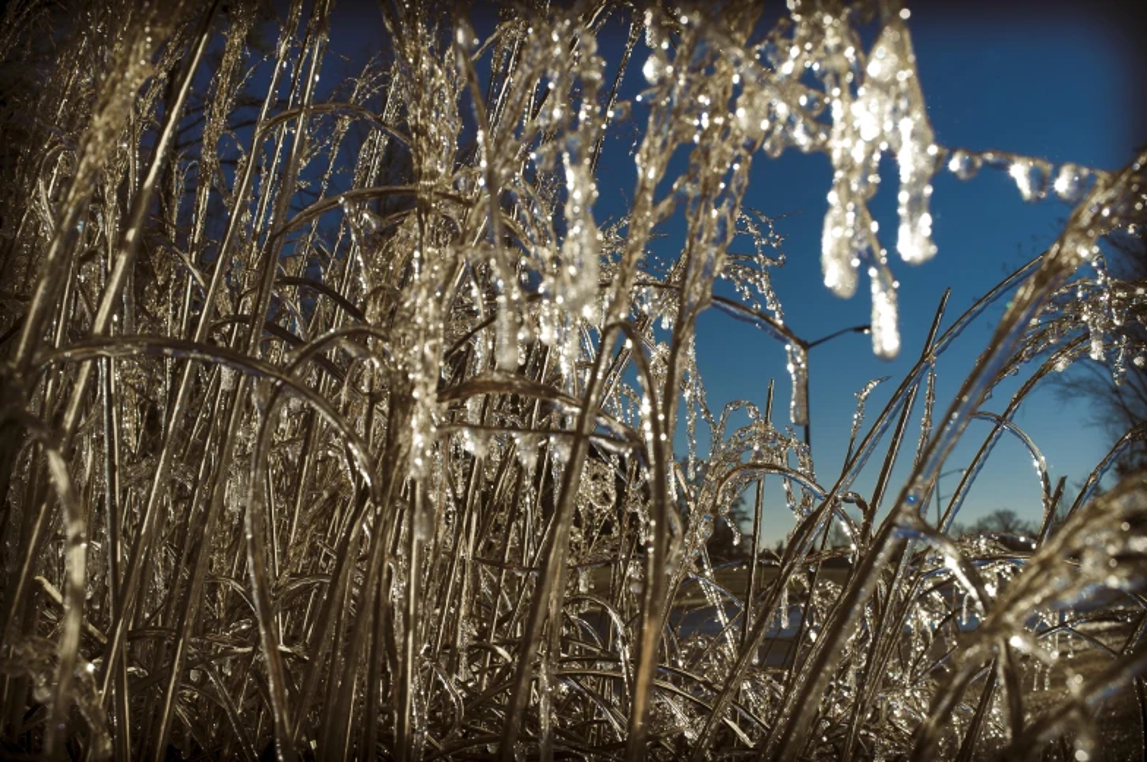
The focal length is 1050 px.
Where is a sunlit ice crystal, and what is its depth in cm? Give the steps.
Location: (839, 249)
Edges: (836, 190), (841, 296)
Size in pixels = sqrt((841 - 836)**2 + (296 - 190)**2) = 106 px
Actual size ~ 4.5 cm
Depth = focal length * actual size / size in pixels = 1050 * 4.5 / 106 = 44.6 cm
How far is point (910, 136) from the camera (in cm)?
44.3
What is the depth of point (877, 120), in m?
0.441
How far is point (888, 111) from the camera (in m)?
0.441
